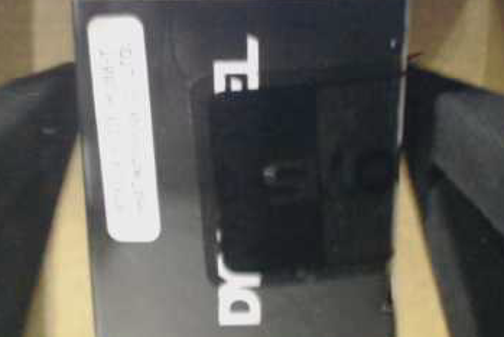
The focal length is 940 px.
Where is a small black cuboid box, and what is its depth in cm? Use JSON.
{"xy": [241, 83], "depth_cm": 13.2}
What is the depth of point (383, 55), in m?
0.131
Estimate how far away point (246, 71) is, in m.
0.132
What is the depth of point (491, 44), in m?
0.184
